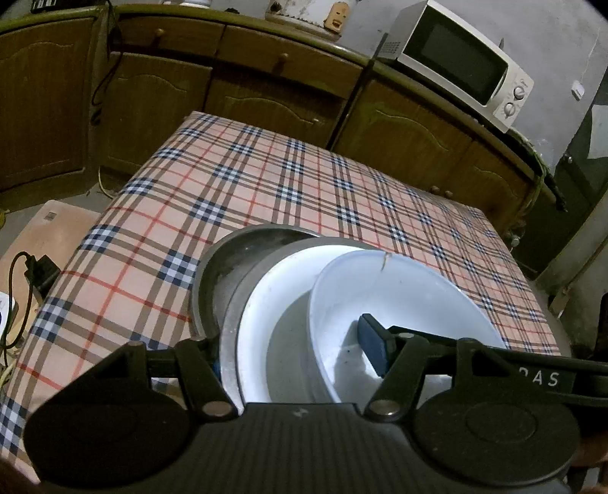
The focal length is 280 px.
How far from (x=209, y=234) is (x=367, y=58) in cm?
63.3

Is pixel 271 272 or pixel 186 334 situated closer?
pixel 271 272

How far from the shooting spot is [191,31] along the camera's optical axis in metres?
0.520

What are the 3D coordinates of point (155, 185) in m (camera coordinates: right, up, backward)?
(-0.187, 0.094, -0.317)

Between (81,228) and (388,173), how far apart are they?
796 mm

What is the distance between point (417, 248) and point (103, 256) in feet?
1.532

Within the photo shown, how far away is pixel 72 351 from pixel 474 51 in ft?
3.495

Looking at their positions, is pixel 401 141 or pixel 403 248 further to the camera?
pixel 401 141

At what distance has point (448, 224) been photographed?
2.013 feet

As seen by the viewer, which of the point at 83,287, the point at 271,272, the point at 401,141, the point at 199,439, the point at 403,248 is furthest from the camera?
the point at 401,141

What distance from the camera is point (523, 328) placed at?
17.74 inches

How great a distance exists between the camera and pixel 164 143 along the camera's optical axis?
411 millimetres

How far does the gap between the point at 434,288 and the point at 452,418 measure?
0.402 feet

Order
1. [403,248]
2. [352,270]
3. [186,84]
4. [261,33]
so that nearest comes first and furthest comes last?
1. [352,270]
2. [403,248]
3. [261,33]
4. [186,84]

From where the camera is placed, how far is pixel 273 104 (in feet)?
2.261

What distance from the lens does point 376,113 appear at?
0.687 m

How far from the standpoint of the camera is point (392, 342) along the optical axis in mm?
118

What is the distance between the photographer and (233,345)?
9.2 centimetres

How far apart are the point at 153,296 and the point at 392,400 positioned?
22.3 centimetres

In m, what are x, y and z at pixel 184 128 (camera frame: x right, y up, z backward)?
(-0.223, 0.247, -0.461)

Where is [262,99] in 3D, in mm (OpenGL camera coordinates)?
(-109, 433, -678)

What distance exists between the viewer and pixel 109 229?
0.800 feet

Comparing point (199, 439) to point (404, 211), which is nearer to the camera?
point (199, 439)
